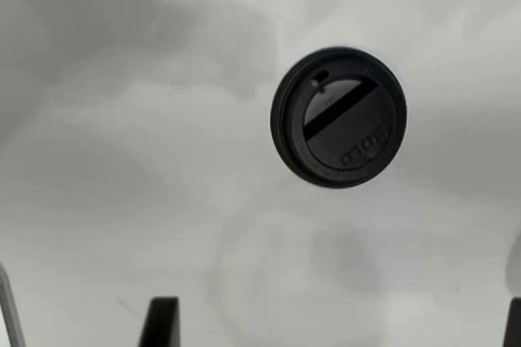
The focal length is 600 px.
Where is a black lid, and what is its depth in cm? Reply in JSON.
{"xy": [337, 115], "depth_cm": 33.5}
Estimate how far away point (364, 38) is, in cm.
34.0
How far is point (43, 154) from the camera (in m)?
0.33
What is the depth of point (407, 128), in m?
0.36
